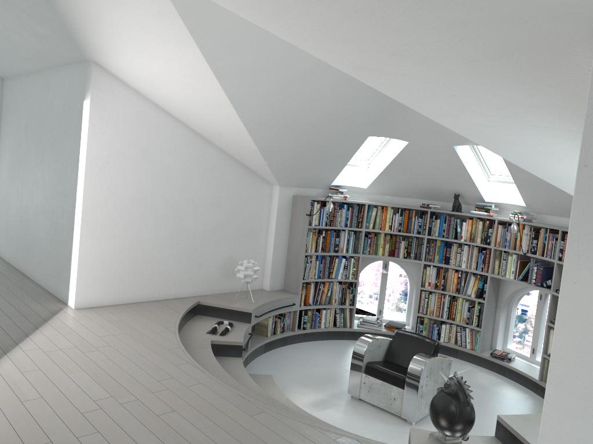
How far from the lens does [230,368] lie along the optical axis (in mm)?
5184

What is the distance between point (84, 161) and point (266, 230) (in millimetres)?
2680

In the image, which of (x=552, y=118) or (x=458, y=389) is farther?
(x=458, y=389)

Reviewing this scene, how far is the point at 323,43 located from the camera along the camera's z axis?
126 inches

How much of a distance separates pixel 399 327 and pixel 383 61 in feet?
17.4

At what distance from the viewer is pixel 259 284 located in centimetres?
720

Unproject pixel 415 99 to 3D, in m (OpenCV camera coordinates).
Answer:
(0.79, -0.71, 3.40)

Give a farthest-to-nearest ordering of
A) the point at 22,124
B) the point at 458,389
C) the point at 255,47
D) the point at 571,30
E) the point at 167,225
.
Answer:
1. the point at 22,124
2. the point at 167,225
3. the point at 255,47
4. the point at 458,389
5. the point at 571,30

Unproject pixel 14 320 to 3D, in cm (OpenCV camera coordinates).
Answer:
(-270, 109, 491)

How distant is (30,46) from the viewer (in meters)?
5.66

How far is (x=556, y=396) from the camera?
2309mm

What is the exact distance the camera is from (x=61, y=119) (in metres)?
5.88

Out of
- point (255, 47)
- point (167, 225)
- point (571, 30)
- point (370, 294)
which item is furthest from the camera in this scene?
point (370, 294)

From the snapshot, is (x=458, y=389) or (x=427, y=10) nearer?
(x=427, y=10)

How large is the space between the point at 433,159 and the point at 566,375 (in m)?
4.79

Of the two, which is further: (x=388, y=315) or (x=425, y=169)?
(x=388, y=315)

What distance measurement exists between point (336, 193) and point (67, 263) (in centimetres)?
362

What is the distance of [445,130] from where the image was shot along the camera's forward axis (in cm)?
626

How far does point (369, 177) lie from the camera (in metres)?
7.58

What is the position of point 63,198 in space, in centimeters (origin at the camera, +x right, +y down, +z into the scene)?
(-260, -9, 575)

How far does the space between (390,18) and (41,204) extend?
16.9ft

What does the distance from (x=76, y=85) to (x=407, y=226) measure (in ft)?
15.6

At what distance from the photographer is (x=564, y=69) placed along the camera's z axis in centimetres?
255
